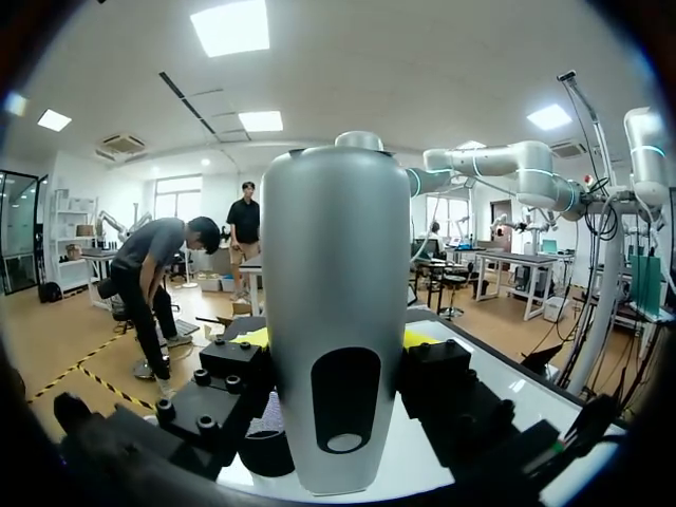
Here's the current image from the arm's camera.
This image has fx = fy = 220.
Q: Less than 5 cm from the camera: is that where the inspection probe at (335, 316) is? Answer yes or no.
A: no
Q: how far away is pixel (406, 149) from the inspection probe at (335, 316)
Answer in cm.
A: 441.1 cm
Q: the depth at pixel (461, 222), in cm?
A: 432.4 cm
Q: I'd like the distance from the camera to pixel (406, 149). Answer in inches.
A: 151.0 in
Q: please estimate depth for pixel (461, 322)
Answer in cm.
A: 225.9 cm
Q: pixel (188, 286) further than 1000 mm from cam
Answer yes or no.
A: yes
